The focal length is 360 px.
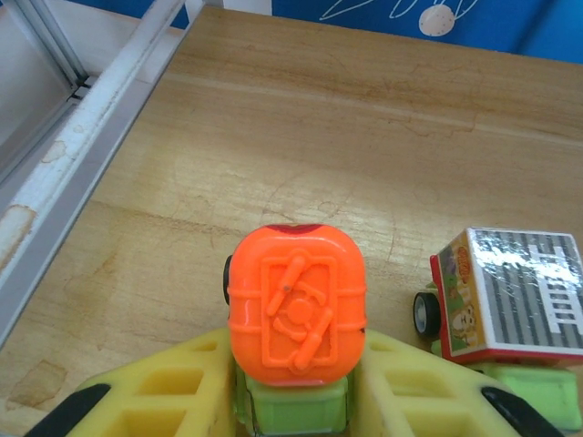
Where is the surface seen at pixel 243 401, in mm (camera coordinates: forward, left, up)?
(78, 10, -40)

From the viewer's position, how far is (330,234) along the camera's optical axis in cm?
6.8

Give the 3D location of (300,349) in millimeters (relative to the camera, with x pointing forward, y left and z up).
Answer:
(64, -2, -24)

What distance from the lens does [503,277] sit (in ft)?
0.263

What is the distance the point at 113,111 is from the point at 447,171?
12.4 cm

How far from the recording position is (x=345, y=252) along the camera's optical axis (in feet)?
0.219

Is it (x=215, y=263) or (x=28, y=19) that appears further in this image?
(x=28, y=19)

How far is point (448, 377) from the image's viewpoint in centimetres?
6.6

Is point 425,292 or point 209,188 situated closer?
point 425,292

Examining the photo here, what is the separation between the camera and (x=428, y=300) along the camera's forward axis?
103 millimetres

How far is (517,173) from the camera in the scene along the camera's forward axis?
0.139m

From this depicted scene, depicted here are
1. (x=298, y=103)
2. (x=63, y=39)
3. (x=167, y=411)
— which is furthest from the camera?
(x=63, y=39)

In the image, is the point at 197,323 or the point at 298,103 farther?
the point at 298,103

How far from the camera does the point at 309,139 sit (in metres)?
0.145

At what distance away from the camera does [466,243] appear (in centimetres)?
8.6

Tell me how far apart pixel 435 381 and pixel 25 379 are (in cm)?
11.0

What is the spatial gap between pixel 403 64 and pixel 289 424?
15.9 cm

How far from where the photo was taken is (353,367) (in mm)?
66

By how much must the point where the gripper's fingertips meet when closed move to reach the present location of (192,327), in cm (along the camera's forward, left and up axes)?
(1.5, 3.1, 0.0)

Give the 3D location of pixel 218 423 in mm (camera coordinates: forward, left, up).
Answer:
(61, 12, -35)

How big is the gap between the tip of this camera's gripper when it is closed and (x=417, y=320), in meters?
0.040

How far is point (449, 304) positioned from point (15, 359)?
124 millimetres

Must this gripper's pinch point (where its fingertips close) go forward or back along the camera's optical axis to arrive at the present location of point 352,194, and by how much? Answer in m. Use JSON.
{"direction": "forward", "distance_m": 0.039}

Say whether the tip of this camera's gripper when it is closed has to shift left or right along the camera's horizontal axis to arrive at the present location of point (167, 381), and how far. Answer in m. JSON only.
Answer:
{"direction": "left", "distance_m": 0.026}

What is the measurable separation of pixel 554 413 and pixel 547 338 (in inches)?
0.63

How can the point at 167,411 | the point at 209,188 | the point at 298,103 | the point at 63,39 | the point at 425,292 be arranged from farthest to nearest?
1. the point at 63,39
2. the point at 298,103
3. the point at 209,188
4. the point at 425,292
5. the point at 167,411

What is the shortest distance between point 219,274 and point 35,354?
0.058 m
